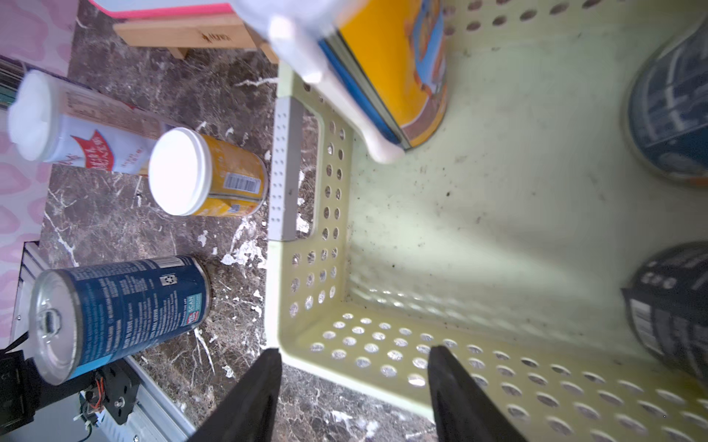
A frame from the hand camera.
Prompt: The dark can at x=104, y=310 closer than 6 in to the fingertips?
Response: No.

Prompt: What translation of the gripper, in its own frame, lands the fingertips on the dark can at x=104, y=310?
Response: Left 7.9 in / down 2.4 in / forward 3.3 in.

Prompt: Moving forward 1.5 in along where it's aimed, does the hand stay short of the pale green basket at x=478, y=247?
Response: Yes.

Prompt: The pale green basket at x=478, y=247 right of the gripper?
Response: Yes.

